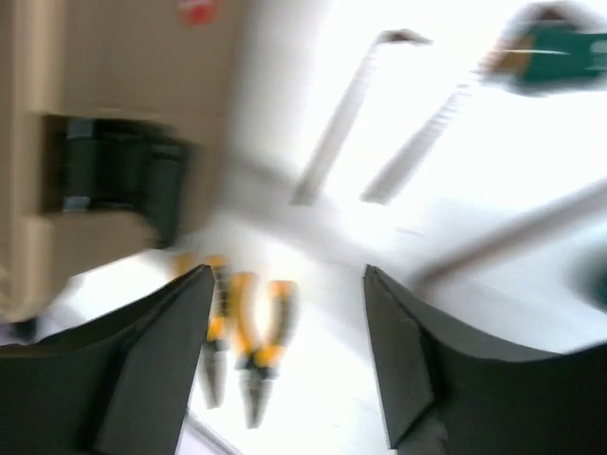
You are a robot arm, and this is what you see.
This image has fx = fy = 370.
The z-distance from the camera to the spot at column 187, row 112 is 26.4 cm.
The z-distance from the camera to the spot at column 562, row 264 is 23.6 cm.
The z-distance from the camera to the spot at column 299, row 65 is 28.4 cm.
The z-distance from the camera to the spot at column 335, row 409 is 32.9 cm.
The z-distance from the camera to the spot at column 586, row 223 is 22.7 cm.
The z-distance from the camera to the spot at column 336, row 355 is 31.8 cm.
